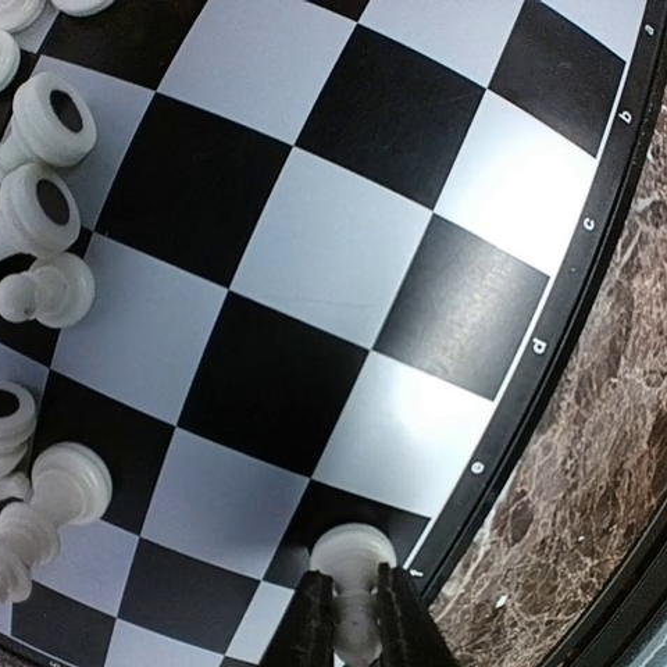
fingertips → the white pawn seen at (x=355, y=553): 0.8 centimetres.
